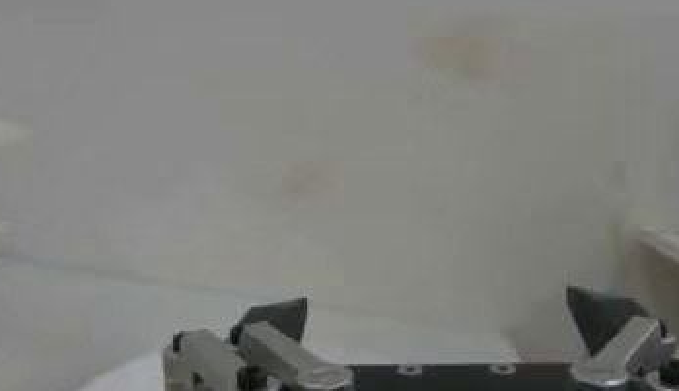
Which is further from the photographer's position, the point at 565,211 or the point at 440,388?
the point at 565,211

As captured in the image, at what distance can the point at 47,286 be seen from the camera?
2.271 feet

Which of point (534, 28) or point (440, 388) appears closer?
point (440, 388)

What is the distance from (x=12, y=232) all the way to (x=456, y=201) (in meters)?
0.494

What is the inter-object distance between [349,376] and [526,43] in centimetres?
63.0

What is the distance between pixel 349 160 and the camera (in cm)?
73.3

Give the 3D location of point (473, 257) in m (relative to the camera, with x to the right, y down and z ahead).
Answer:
(0.160, 0.073, 0.751)

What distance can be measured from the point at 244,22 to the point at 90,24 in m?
0.166

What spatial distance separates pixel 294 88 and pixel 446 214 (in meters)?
0.226

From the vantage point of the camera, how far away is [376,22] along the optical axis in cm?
70.7

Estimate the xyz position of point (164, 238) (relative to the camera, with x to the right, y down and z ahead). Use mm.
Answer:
(-193, 47, 748)

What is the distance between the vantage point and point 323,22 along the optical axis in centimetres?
70.8

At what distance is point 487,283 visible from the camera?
0.756m

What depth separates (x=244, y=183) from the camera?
738 millimetres

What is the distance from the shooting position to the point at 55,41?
723 mm

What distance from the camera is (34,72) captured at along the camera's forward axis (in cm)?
72.8

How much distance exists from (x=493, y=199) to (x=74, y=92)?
1.583 feet

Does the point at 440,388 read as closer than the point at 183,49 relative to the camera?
Yes

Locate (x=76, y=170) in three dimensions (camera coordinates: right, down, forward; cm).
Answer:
(-28.6, -2.9, 73.8)

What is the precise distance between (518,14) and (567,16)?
5.8 cm

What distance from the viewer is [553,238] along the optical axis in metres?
0.747
